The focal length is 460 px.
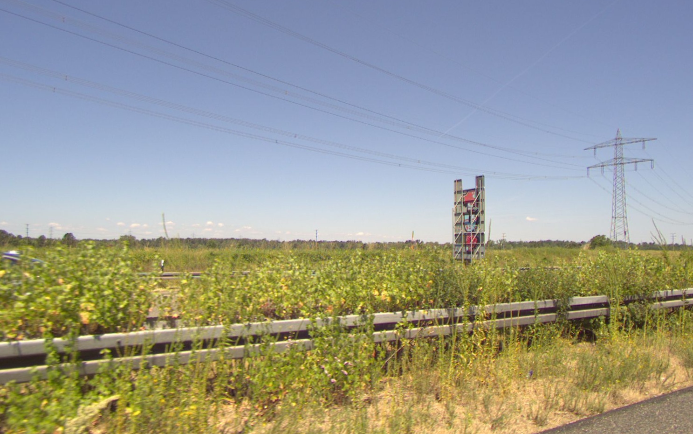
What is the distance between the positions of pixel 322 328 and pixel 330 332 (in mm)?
85

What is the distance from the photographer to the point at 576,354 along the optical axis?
17.6ft

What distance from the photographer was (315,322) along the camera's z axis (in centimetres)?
442

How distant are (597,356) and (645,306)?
378 centimetres

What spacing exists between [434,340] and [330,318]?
116 cm

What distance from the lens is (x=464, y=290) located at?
18.3 feet

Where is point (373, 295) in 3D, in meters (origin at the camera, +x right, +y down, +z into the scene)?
(0.28, 0.79, 4.84)

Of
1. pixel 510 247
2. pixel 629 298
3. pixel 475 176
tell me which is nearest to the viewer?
pixel 629 298

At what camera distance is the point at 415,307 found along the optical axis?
513 cm

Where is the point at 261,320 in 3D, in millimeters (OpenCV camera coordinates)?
(-708, 828, 3740)

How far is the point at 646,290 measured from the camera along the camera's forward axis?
316 inches

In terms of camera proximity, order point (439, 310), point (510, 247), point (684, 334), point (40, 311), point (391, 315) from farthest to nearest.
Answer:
point (510, 247) > point (684, 334) > point (439, 310) > point (391, 315) > point (40, 311)

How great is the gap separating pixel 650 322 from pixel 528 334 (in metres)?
3.79

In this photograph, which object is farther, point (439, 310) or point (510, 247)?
point (510, 247)

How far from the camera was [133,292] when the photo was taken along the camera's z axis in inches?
146

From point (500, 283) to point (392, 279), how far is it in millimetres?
1765

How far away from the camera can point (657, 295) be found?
27.2ft

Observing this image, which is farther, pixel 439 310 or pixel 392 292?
pixel 439 310

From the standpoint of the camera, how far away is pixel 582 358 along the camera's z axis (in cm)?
498

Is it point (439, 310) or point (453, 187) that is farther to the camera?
point (453, 187)

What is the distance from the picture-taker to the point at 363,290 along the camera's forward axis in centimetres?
471

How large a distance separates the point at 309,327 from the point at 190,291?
3.78ft

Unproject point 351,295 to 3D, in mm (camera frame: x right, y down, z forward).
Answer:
(43, 774, 4715)
